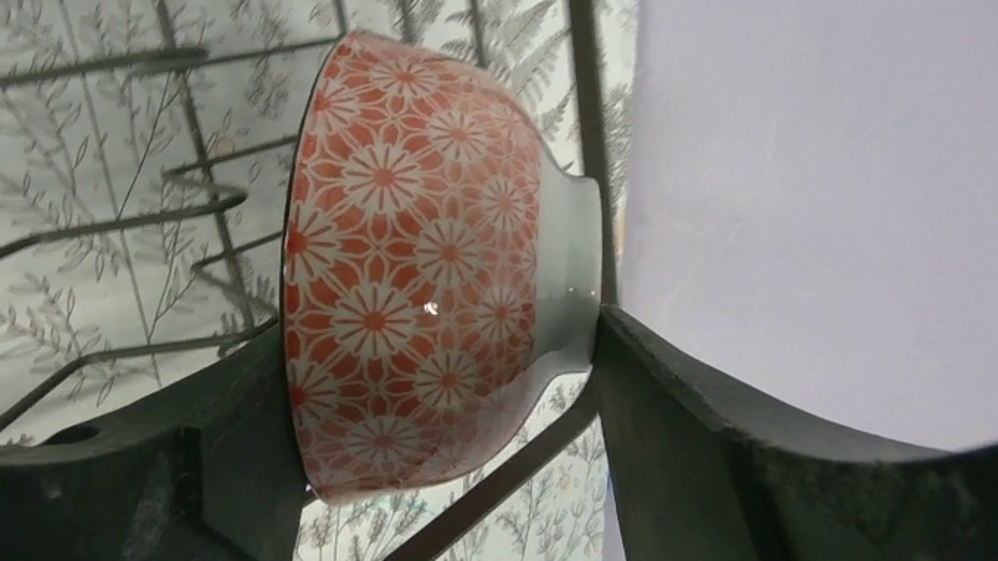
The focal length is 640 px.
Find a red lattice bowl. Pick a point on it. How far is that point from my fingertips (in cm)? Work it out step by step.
Where the fingertips would meet: at (458, 319), depth ≈ 14.9 cm
Red lattice bowl: at (406, 250), depth ≈ 10.6 cm
Ahead = object depth - fingertip depth = 10.6 - 14.9 = -4.3 cm
Right of the fingertips ≈ -0.8 cm
Down from the fingertips ≈ -1.7 cm
Distance = √(ahead² + right² + down²) = √((-4.3)² + (-0.8)² + (-1.7)²) = 4.7 cm
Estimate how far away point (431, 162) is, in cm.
11.1
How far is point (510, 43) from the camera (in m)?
0.32
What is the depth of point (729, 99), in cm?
35.7
